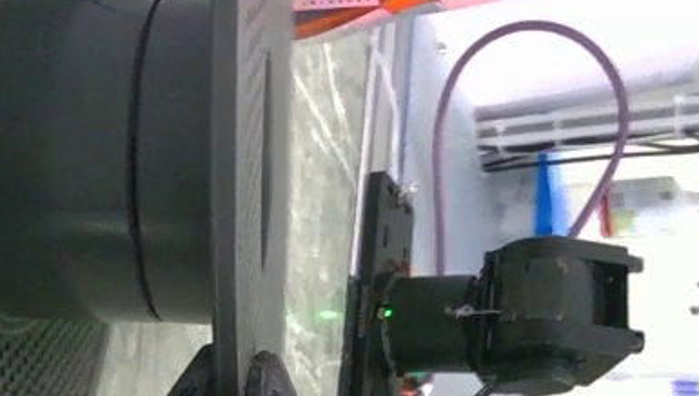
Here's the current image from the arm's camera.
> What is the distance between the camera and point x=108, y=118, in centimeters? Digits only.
15.1
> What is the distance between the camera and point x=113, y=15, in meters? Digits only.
0.162
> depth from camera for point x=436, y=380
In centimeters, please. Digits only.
64.0
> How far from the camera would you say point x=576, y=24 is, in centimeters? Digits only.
70.4
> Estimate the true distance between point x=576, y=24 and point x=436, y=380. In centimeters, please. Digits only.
32.5
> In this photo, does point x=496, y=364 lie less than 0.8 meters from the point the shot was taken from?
yes
